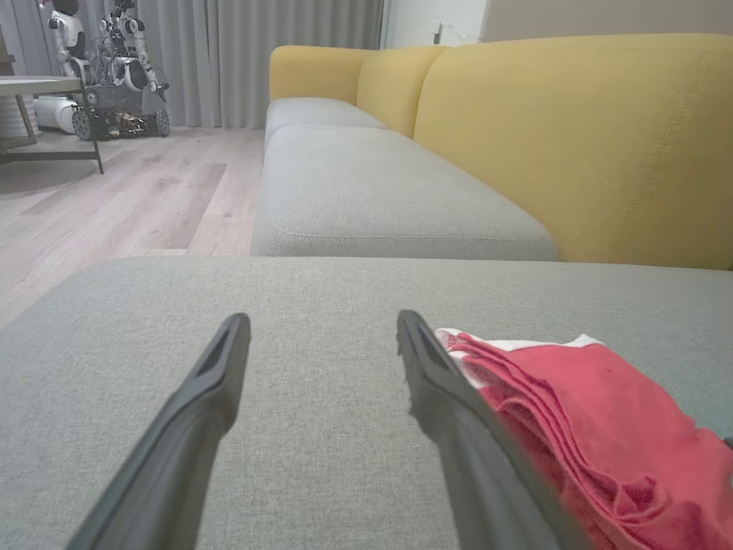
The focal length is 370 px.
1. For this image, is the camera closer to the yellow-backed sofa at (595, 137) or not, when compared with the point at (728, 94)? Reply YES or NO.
NO.
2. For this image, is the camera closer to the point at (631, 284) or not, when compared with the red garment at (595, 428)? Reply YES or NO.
NO.
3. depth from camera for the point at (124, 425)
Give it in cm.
Looks like 21.7 cm.
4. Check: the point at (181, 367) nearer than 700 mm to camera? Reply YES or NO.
YES.
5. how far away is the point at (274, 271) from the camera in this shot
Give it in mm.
Depth: 419 mm.
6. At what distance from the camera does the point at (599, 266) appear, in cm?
53.9 cm, roughly.
